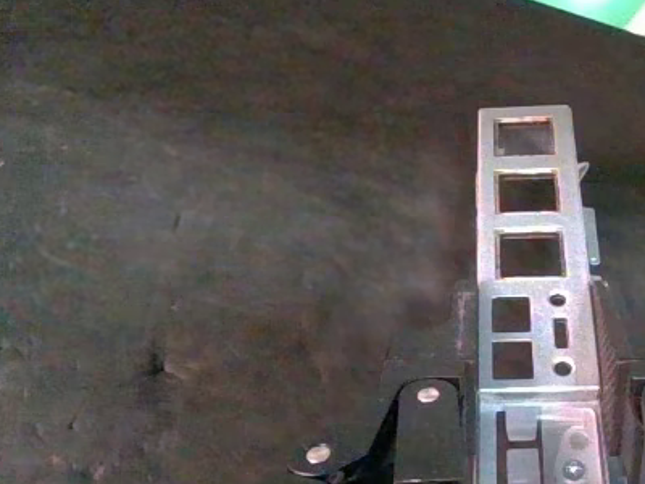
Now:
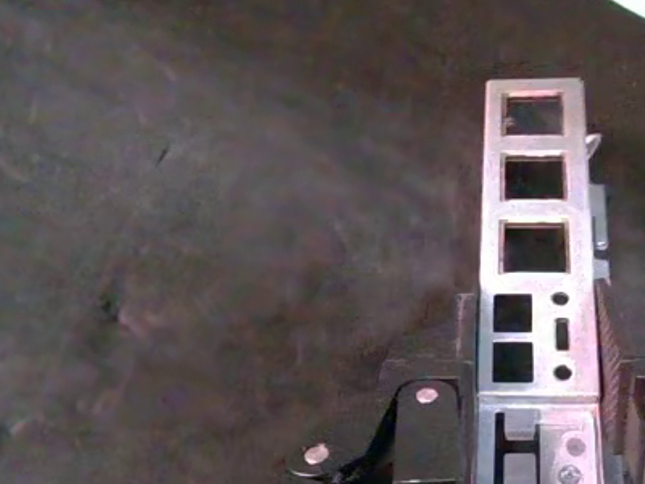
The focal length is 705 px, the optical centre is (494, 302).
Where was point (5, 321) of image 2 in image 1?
[73, 387]
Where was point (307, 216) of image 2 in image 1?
[309, 255]
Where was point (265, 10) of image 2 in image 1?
[242, 78]
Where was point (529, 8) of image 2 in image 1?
[478, 30]
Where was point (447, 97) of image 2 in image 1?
[419, 126]
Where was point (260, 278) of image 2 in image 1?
[277, 315]
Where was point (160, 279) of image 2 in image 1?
[193, 330]
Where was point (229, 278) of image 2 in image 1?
[251, 319]
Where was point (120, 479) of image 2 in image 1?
out of view
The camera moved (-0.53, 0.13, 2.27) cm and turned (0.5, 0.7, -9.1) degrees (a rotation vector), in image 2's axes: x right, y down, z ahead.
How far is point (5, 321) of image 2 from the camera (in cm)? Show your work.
Same point in image 1: (73, 387)
Lens distortion: small
With the camera's turn undone = (73, 387) rotated by (-0.5, -0.7, 9.1) degrees = (52, 325)
Parallax in x = 52 - 5 = 47 px
Pixels from centre = 52 - 494 = -442 px
Depth = (focal length * move right - pixels from centre * move ahead) / parallax = (705 * (-0.53) - (-442) * 2.27) / 47 = (-373.65 - (-1003.34)) / 47 = 629.69 / 47 = 13.4 cm
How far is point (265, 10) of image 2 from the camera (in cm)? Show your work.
Same point in image 1: (242, 78)
Lens distortion: small
With the camera's turn undone = (242, 78) rotated by (-0.5, -0.7, 9.1) degrees = (271, 46)
Parallax in y = 46 - 10 = 36 px
Pixels from centre = 46 - 302 = -256 px
Depth = (focal length * move down - pixels from centre * move ahead) / parallax = (705 * 0.13 - (-256) * 2.27) / 36 = (91.65 - (-581.12)) / 36 = 672.77 / 36 = 18.7 cm
